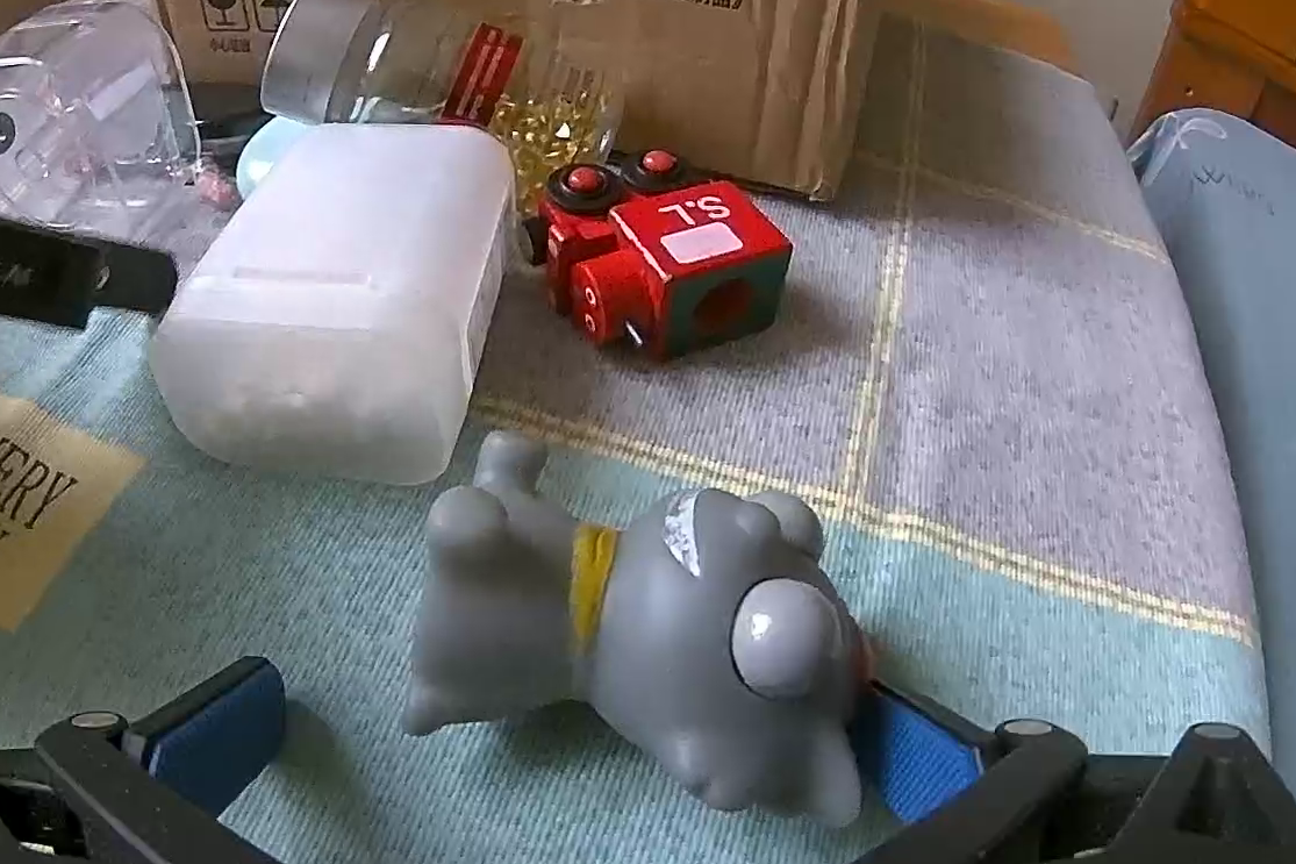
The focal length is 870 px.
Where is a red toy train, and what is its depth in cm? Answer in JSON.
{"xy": [656, 251], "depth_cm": 19.5}
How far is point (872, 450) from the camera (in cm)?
19.6
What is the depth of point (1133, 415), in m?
0.206
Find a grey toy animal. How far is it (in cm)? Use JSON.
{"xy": [701, 625], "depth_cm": 11.3}
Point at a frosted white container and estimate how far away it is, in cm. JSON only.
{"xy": [320, 341], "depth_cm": 15.8}
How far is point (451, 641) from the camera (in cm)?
13.0
